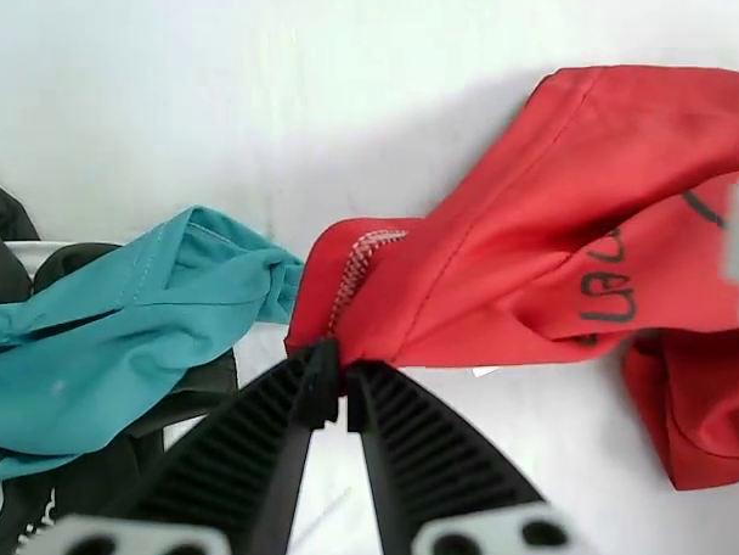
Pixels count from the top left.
- Need depth of the spot at 601,366 from the camera. Measure in inches. Number only.
= 9.4
- Depth to the spot at 276,446, please. Measure in inches. Number only.
= 3.8
- Identify whichever of the spot at 670,352 and the spot at 212,443 lies farther from the camera.
= spot at 670,352
- At what distance from the camera does the spot at 46,206 appear, in inches? Number only.
= 9.7
- Who's closer to the camera, the spot at 547,521 or the spot at 41,10?
= spot at 547,521
